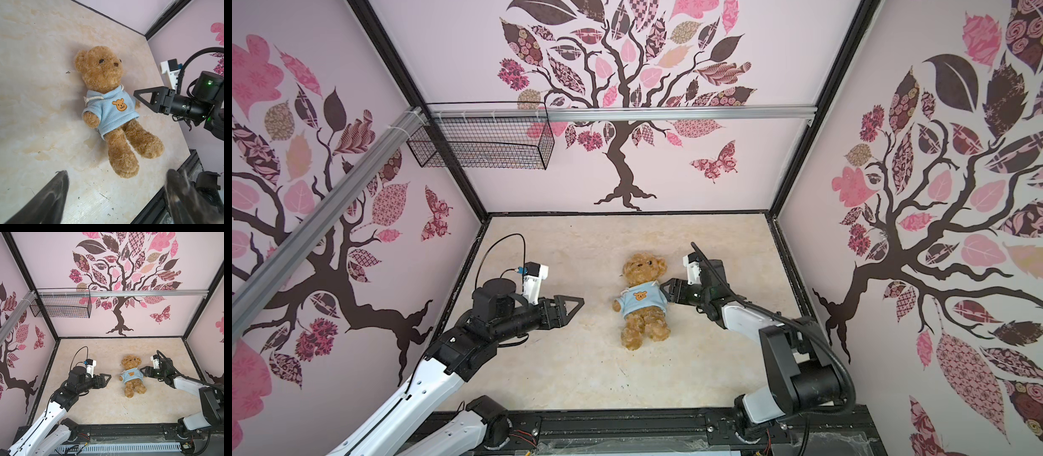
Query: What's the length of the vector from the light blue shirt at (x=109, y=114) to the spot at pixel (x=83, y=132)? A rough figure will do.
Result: 90 mm
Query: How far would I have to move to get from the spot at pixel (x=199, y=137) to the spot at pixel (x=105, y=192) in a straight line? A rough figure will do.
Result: 631 mm
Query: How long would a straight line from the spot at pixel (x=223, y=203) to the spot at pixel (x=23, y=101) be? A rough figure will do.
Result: 577 mm
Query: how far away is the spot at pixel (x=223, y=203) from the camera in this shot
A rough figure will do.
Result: 358 mm
